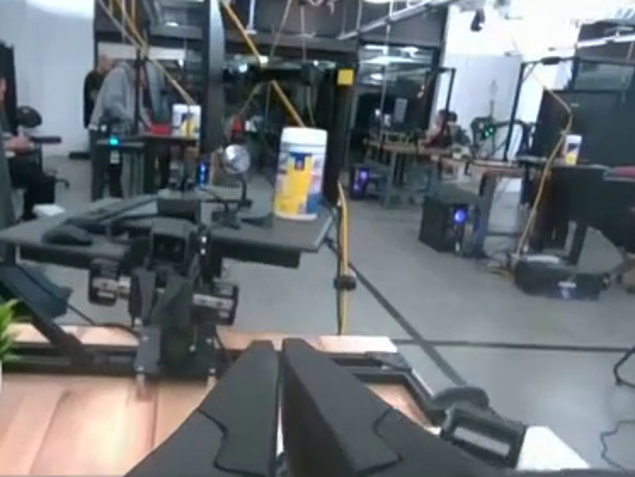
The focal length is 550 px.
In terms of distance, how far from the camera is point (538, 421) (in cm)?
252.3

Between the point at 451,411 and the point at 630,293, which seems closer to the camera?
the point at 451,411

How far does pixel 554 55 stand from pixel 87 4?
4.51 meters

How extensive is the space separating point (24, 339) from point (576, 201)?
4.55m

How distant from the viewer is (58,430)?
25.02 inches

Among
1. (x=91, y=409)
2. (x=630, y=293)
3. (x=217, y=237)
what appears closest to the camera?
(x=91, y=409)

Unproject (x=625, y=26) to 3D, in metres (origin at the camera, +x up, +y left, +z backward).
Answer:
(1.894, -2.722, -5.556)

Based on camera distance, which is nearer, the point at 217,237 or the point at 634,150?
the point at 217,237

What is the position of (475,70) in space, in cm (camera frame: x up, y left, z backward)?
(166.2, -153.7, -591.2)

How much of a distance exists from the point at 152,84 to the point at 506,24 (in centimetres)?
355.5

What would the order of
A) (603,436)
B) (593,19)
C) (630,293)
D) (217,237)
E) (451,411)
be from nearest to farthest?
(451,411) → (217,237) → (603,436) → (630,293) → (593,19)

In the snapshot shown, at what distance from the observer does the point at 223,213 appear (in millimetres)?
1232

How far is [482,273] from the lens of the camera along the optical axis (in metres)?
4.77

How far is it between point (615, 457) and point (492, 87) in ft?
14.04

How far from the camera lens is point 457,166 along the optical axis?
5.88 m

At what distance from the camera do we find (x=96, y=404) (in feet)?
2.32

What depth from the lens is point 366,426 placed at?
7.0cm

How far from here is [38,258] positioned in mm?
1161

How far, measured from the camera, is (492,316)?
12.383ft

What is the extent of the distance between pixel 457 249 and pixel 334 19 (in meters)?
2.93

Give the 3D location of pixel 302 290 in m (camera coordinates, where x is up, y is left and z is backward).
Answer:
(-0.347, 0.115, -3.704)

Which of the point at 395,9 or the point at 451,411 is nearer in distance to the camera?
the point at 451,411

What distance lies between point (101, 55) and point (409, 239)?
358.2cm
